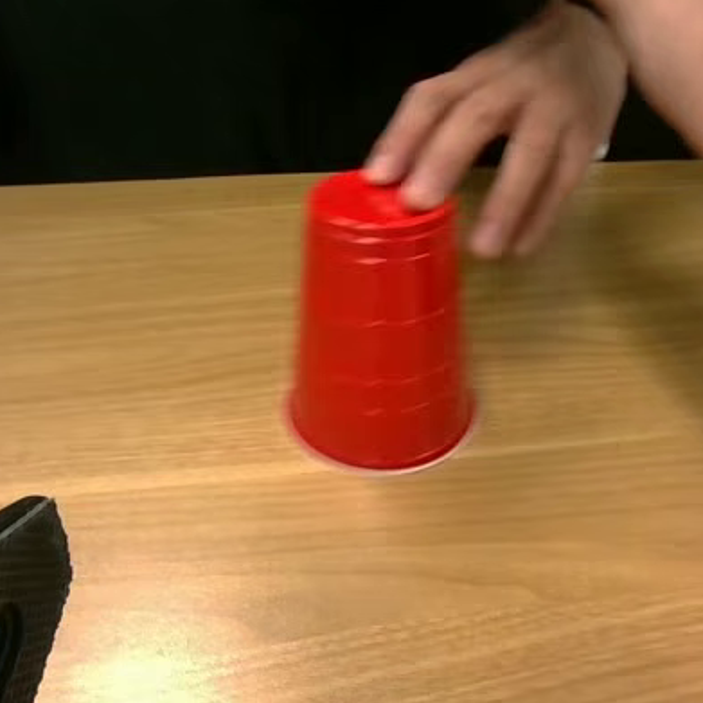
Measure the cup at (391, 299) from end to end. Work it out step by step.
Actual size ~ 12.1 cm
Edges: (376, 472), (400, 200)
Size in the image = sqrt((400 - 376)**2 + (472 - 200)**2) = 273 px
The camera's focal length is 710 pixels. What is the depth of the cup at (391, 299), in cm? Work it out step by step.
Depth = focal length * actual size / size in the image = 710 * 12.1 / 273 = 31.5 cm
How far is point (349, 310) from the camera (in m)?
0.293
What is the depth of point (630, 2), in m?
0.255
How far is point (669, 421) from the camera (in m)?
0.345
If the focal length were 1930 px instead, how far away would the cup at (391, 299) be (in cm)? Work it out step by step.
Depth = focal length * actual size / size in the image = 1930 * 12.1 / 273 = 85.5 cm
